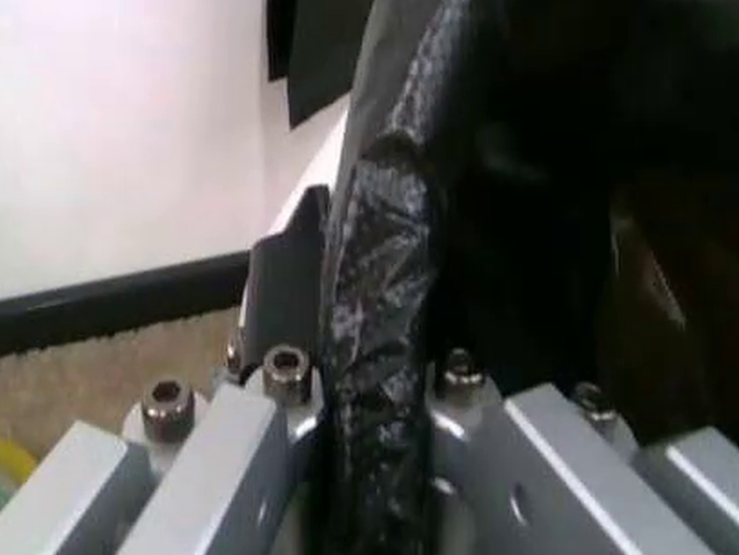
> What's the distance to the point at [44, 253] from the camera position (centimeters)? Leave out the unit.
42.2
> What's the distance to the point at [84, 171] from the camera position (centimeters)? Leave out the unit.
39.4
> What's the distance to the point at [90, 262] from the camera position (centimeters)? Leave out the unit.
44.6
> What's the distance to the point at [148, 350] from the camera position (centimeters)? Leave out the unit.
50.1
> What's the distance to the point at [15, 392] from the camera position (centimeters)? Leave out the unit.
44.4
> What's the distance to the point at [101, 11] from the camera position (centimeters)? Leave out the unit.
33.1
